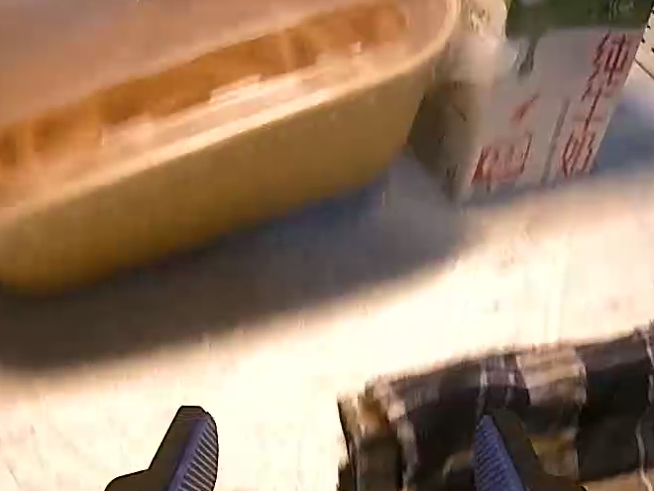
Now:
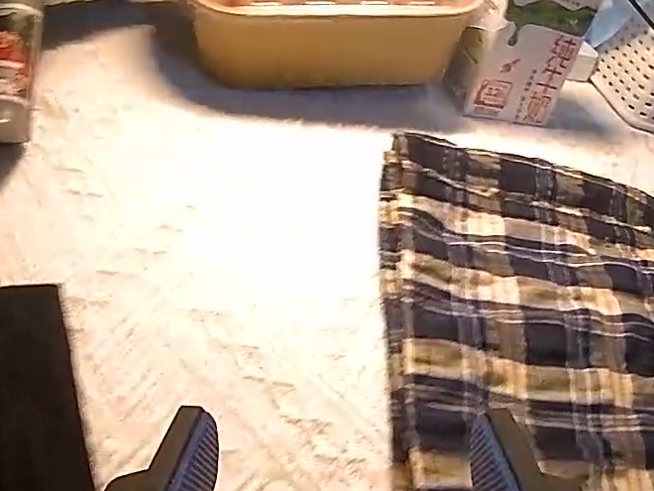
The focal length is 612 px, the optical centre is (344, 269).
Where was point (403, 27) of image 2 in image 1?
[321, 122]
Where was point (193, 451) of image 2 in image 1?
on the gripper
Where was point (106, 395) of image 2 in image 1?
out of view
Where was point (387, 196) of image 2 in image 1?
out of view
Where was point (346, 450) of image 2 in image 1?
out of view
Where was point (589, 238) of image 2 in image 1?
out of view
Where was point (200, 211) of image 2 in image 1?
out of view
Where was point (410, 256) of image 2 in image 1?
out of view
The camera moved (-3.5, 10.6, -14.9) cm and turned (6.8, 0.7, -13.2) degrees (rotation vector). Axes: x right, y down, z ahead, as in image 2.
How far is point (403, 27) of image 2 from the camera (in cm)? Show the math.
Match in image 1: (321, 122)
Lens distortion: too large to triangulate
Depth ≈ 29.7 cm
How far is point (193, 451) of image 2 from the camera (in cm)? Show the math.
Match in image 1: it moves with the camera, so can't triangulate
Depth ≈ 10.4 cm
